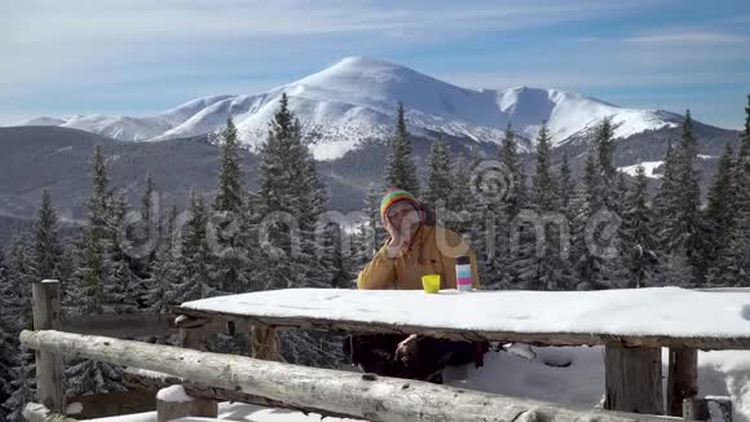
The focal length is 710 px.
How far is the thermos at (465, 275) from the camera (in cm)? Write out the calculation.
Edge pixels: (463, 255), (465, 291)
Physical size across the view ≈ 31.0 cm
Size in pixels = √((465 - 463)² + (291 - 255)²) = 36 px
Depth = focal length × physical size / size in pixels = 710 × 31.0 / 36 = 611.4 cm
